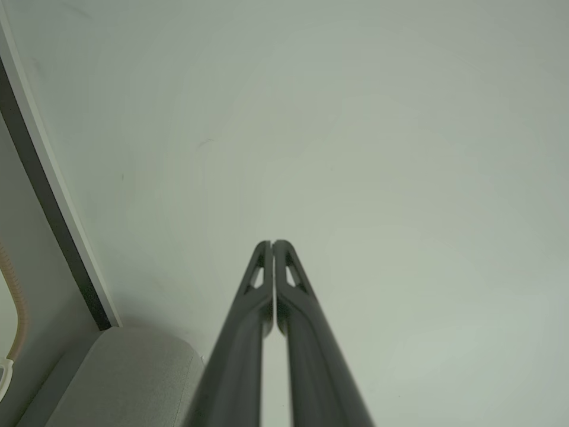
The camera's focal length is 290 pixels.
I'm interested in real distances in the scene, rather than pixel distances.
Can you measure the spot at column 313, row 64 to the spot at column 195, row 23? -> 19.8 cm
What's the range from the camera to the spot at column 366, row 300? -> 75.3 cm
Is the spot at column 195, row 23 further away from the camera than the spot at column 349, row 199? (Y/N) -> N
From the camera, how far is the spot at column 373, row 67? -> 49.4 cm
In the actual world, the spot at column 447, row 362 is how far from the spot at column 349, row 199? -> 65.7 cm
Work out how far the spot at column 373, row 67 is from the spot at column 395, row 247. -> 38.1 cm
